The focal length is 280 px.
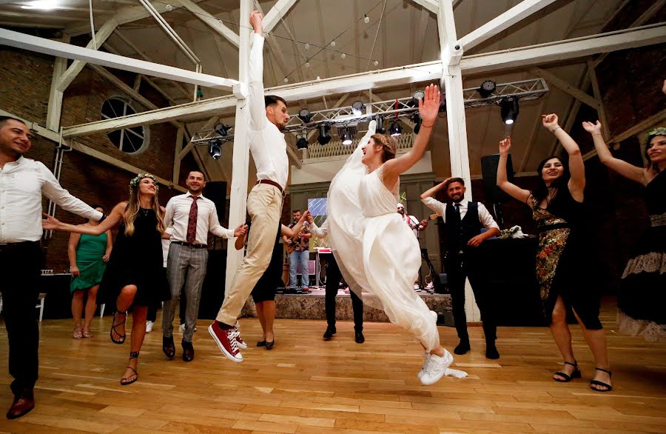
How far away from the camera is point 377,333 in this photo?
127 inches

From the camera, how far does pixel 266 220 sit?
75.7 inches

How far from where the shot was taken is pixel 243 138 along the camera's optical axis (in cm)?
491

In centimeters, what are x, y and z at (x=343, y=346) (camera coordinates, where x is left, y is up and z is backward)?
(-10, -124, -269)

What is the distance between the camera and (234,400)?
1.54 meters

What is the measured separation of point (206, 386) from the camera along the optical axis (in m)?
1.74

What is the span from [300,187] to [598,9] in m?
9.06

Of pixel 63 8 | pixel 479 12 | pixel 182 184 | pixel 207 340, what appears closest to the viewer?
pixel 207 340

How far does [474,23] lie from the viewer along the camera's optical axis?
23.5ft

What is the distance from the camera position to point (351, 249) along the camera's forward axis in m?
1.78

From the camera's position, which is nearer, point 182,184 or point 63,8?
point 63,8

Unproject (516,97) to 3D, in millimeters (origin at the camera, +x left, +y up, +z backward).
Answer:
(-4077, 2660, -6238)

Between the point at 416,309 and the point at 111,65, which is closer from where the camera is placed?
the point at 416,309

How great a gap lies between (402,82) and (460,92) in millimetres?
1040

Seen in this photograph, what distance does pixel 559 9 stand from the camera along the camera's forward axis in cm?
665

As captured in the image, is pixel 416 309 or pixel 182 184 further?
pixel 182 184

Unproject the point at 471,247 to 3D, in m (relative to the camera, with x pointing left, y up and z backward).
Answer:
(-1.24, -0.27, -2.51)

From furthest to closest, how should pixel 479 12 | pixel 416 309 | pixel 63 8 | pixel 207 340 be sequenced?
pixel 479 12, pixel 63 8, pixel 207 340, pixel 416 309

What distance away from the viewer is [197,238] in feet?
8.05

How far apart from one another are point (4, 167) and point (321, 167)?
8871 mm

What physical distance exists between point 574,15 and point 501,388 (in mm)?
9164

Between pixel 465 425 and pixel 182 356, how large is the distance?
7.30ft

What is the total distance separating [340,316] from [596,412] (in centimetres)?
314
